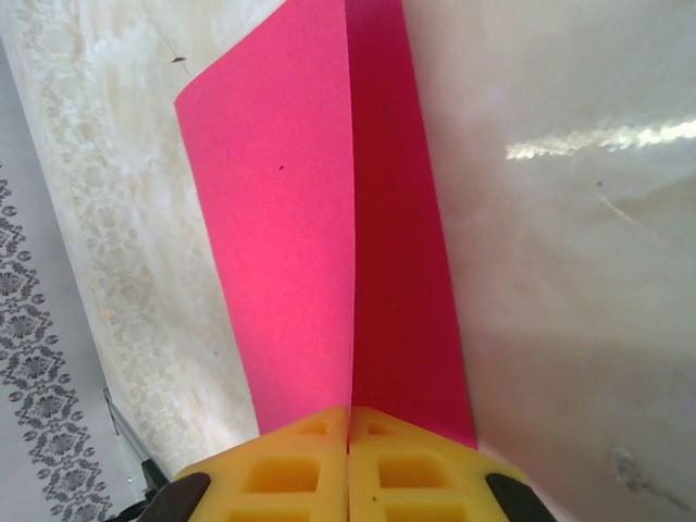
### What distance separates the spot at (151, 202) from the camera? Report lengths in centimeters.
21.9

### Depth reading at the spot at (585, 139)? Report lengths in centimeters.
6.2

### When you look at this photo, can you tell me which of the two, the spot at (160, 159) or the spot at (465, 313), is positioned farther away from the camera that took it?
spot at (160, 159)

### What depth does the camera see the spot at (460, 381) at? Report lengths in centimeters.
9.0

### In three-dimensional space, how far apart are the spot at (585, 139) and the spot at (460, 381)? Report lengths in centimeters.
5.2

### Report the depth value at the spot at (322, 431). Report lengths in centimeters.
7.9

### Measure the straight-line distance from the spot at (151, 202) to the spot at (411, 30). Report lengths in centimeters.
18.0

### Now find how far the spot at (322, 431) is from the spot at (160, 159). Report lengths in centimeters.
16.1

